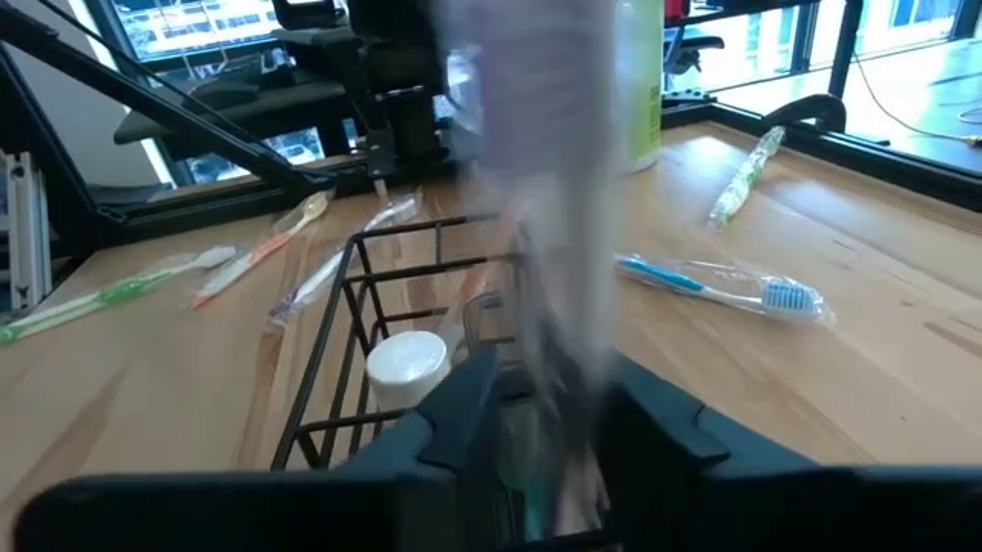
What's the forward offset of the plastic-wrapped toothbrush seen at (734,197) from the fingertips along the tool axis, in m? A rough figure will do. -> About 0.31m along the axis.
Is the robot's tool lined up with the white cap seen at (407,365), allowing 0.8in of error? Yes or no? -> No
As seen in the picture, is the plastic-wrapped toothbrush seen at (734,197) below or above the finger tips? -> The plastic-wrapped toothbrush seen at (734,197) appears above the finger tips in the picture.
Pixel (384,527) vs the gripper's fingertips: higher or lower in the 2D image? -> Pixel (384,527) is lower in the 2D image.
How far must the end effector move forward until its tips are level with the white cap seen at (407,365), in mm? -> 33mm from the fingertips.
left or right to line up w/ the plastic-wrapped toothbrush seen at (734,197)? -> Easy: right.
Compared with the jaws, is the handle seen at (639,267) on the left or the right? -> The answer is right.
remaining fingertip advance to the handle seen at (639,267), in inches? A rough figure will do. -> About 9in along the axis.
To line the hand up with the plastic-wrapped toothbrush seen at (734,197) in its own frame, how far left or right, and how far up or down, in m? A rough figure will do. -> It's 0.18m right and 0.03m down in the gripper's frame.
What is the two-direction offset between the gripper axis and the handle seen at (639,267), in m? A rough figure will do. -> In the gripper's frame, pointing the fingers straight at the handle seen at (639,267) calls for a shift of 0.08m right and 0.06m down.
